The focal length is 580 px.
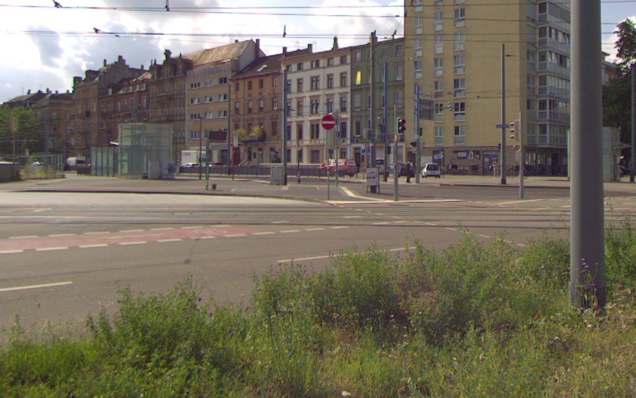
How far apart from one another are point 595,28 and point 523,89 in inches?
2508

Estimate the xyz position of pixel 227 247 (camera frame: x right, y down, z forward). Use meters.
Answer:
(-1.53, 0.79, 9.96)

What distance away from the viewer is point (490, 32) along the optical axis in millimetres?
64663

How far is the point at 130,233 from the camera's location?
1174 cm

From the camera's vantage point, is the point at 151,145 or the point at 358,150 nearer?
the point at 151,145

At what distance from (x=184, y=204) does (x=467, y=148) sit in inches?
2113

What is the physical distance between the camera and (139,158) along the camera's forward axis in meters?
45.1

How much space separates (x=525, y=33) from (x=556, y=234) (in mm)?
64240

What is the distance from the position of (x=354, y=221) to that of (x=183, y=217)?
171 inches

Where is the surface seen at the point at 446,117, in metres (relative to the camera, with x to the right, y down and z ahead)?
(15.55, -9.47, 69.24)

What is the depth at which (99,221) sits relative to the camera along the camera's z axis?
45.6ft

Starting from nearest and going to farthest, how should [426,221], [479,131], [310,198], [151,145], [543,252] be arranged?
[543,252]
[426,221]
[310,198]
[151,145]
[479,131]

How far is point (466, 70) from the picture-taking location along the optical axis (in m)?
67.1

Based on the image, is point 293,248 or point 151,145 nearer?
point 293,248

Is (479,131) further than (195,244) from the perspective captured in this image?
Yes

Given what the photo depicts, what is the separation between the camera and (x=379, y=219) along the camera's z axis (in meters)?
14.5

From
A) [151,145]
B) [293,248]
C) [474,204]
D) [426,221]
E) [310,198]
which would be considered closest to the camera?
[293,248]

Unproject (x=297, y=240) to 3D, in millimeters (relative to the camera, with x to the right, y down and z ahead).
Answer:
(-368, 738, 10880)

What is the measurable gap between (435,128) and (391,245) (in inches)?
2451

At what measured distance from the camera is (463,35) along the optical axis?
6696 cm

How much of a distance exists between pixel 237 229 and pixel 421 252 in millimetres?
4558

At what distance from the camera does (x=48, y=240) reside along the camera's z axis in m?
10.7

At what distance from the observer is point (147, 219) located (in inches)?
571
